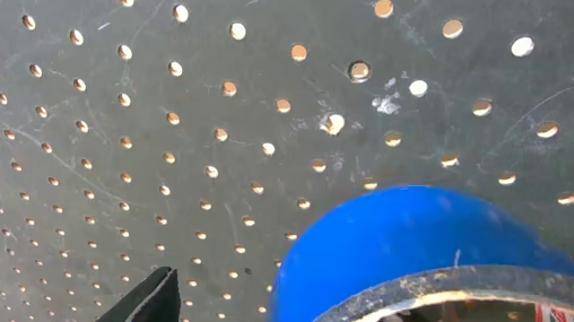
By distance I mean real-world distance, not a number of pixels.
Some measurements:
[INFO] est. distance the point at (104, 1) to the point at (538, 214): 15.6 cm.
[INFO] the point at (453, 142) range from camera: 11.7 cm.
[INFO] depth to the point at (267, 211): 15.0 cm.
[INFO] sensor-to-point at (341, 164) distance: 13.0 cm.
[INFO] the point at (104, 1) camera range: 11.5 cm.
